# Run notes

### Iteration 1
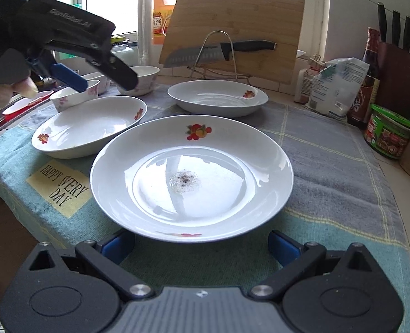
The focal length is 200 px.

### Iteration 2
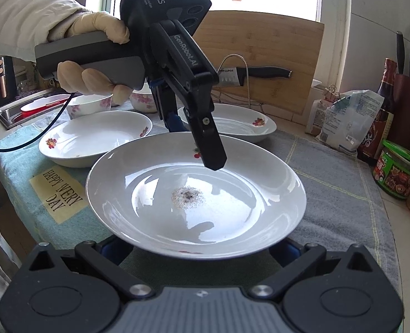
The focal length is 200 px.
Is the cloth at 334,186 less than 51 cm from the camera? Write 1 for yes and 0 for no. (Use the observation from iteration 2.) 1
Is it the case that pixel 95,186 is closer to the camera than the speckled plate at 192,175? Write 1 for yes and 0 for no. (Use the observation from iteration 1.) 1
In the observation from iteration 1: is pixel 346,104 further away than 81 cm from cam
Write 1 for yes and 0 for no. 0
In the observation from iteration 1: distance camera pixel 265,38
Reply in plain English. Measured from the camera, pixel 265,38 is 39.7 cm away.
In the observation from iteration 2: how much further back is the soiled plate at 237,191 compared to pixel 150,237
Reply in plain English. From the camera, the soiled plate at 237,191 is more distant than pixel 150,237 by 4.5 cm.
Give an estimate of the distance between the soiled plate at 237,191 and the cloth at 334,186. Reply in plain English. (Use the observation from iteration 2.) The distance of the soiled plate at 237,191 from the cloth at 334,186 is about 18.1 cm.
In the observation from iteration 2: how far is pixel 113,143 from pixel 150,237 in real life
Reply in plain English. The 3D distance between pixel 150,237 and pixel 113,143 comes to 21.9 cm.
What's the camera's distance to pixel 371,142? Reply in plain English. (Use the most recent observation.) Pixel 371,142 sits 33.2 cm from the camera.
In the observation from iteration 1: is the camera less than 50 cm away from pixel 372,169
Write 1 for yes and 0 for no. 1
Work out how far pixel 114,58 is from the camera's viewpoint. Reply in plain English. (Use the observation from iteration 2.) From the lens, pixel 114,58 is about 15.6 cm away.
